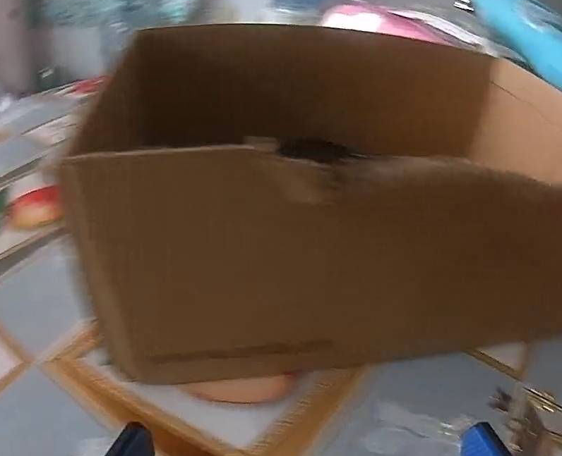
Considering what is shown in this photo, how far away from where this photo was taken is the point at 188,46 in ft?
0.97

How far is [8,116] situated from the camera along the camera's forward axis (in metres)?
0.44

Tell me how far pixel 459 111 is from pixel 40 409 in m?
0.38

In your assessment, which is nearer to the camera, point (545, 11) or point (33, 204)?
point (33, 204)

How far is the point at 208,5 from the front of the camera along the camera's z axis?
196.3 cm

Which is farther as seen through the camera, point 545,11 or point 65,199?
point 545,11

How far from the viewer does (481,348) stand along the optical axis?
211 millimetres

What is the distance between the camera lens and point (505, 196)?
14.0 centimetres

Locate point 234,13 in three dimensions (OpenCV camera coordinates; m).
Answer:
(-0.241, -1.113, 2.030)

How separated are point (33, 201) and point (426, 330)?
287 millimetres

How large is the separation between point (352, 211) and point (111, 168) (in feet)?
0.24

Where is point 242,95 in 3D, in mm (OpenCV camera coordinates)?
(-30, -103, 324)

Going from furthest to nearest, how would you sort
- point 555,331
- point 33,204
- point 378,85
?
point 378,85, point 33,204, point 555,331

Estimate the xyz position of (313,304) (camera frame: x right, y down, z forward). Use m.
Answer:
(0.012, 0.028, 0.158)

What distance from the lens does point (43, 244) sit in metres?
0.26

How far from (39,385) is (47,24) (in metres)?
2.15

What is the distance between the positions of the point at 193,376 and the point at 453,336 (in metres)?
0.12

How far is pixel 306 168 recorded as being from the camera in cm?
12.2

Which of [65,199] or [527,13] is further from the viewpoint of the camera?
[527,13]

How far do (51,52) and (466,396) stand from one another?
2.25 meters

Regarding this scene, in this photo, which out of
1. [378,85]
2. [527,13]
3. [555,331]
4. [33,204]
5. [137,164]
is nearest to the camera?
[137,164]

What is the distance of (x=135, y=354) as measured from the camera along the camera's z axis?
164 millimetres

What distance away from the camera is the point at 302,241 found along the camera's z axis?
13.7cm
